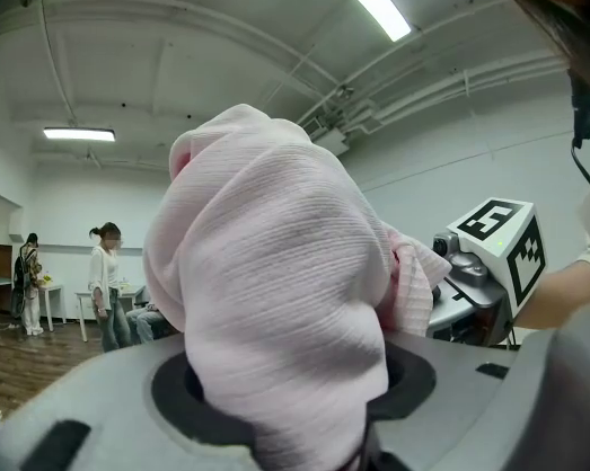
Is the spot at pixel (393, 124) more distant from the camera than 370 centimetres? No
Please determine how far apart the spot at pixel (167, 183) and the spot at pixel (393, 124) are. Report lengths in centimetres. About 433.7 centimetres
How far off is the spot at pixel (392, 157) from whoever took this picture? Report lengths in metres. About 2.155 metres
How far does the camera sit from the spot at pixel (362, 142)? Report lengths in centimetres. About 253.3 centimetres
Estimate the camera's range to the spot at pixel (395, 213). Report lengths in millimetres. About 2134 millimetres
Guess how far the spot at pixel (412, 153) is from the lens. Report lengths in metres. About 1.919 metres
